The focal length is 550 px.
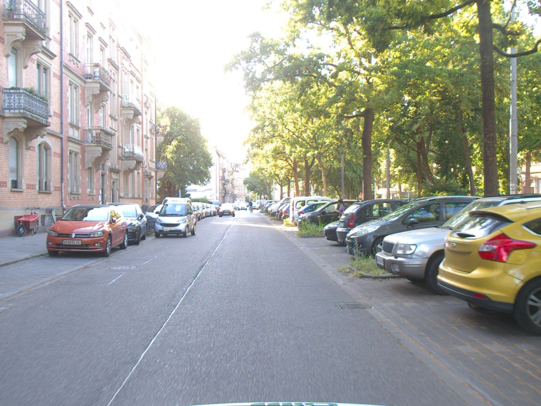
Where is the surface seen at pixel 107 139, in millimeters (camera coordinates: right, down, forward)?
(-10195, -3770, 33897)

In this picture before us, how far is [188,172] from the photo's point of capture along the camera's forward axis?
74.7 m

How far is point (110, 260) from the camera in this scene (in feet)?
50.3

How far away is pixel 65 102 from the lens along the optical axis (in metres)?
29.0

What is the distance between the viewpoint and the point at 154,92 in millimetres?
56469

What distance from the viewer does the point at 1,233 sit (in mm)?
21131

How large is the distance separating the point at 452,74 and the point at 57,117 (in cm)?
1915

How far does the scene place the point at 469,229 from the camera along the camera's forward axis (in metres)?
6.87

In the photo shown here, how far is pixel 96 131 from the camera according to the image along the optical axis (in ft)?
107

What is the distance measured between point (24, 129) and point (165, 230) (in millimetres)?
7137

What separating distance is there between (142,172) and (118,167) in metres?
9.19

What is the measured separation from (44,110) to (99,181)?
12142 mm

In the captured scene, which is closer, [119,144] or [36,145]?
[36,145]

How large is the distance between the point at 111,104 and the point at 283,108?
1274 cm

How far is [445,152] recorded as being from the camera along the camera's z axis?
35.7 metres

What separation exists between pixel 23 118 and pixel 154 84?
35900 millimetres

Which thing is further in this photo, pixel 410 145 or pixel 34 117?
pixel 410 145

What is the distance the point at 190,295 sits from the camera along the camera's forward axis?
905 centimetres

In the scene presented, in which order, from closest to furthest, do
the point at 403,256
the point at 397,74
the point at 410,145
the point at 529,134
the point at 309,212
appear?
the point at 403,256 → the point at 397,74 → the point at 309,212 → the point at 529,134 → the point at 410,145

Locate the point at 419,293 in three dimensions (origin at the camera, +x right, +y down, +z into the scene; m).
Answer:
(2.45, 1.43, 9.04)

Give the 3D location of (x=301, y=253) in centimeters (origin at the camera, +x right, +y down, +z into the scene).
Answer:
(93, 146, 1656)

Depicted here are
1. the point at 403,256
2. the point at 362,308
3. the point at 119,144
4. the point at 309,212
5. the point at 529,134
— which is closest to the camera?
the point at 362,308

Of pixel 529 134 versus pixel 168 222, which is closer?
pixel 168 222
